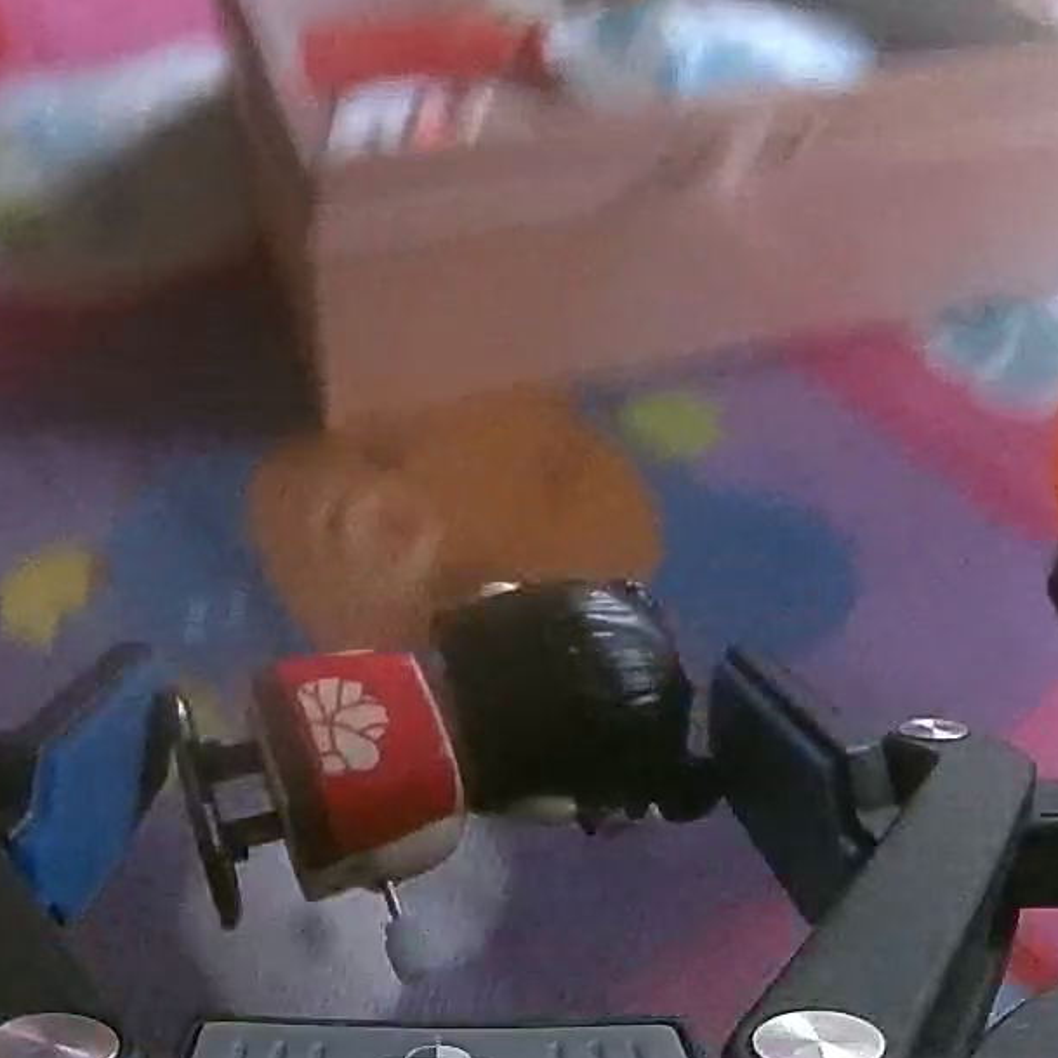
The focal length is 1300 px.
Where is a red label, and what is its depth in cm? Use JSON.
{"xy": [365, 754], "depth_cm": 12.9}
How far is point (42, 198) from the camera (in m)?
0.36
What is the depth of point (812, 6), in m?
0.40
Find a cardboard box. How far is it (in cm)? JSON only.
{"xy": [579, 245], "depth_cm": 26.4}
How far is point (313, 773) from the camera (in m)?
0.13
